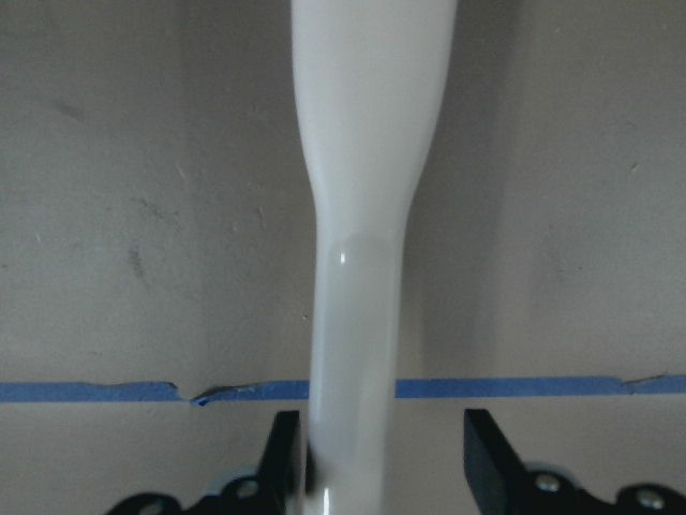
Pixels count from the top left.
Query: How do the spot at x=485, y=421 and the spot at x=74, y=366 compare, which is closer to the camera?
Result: the spot at x=485, y=421
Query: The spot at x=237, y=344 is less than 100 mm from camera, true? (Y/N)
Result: N
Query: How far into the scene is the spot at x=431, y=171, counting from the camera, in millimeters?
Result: approximately 179 mm
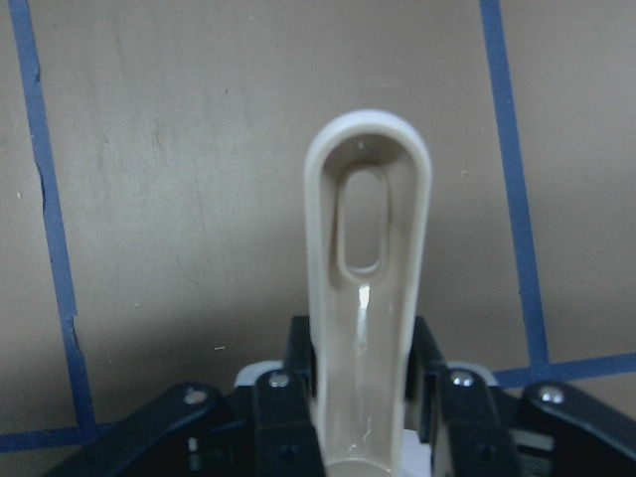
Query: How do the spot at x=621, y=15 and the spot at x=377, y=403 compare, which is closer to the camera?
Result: the spot at x=377, y=403
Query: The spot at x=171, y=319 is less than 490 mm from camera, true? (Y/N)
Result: Y
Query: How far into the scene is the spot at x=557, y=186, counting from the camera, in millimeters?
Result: approximately 227 mm
